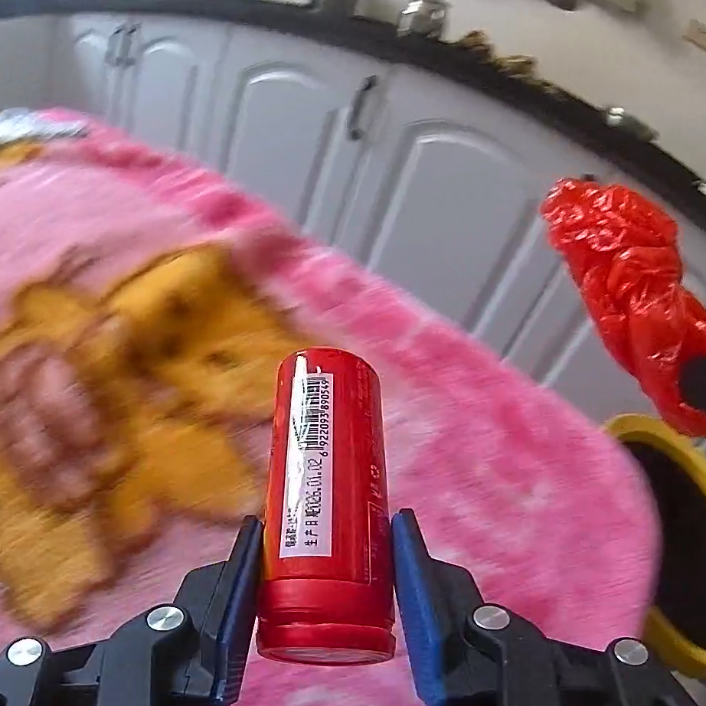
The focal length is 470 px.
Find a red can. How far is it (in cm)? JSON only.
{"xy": [328, 499], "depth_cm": 11.3}
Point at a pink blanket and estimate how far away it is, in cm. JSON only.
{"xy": [93, 361], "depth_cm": 20.4}
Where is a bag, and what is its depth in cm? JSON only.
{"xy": [637, 300], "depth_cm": 13.5}
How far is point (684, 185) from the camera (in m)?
0.460
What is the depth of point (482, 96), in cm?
58.5
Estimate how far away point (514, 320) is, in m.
0.774
